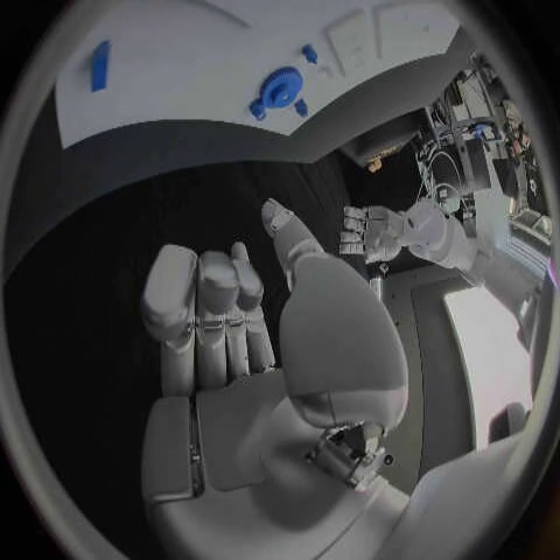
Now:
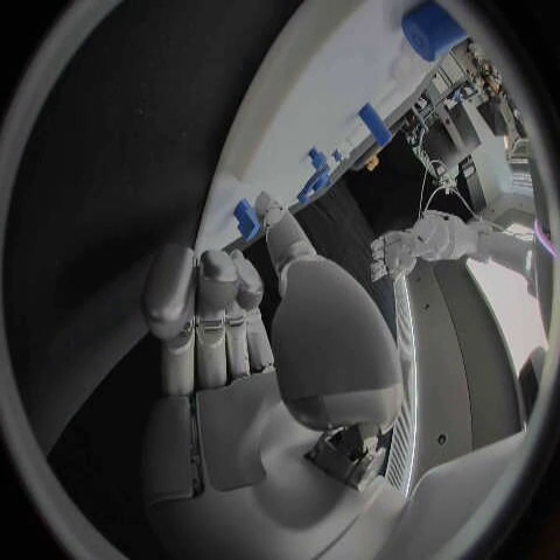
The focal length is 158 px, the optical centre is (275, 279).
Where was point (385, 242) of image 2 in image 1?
[368, 215]
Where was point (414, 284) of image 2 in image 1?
[388, 297]
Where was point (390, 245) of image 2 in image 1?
[372, 221]
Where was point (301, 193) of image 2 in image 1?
[264, 86]
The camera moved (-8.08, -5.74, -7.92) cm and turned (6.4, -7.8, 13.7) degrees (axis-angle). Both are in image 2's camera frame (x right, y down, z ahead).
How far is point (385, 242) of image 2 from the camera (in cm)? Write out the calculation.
Same point in image 1: (368, 215)
Lens distortion: too large to triangulate
Depth by eye ≈ 37.5 cm
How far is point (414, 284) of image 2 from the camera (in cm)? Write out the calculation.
Same point in image 1: (388, 297)
Lens distortion: too large to triangulate
Depth by eye ≈ 189.5 cm
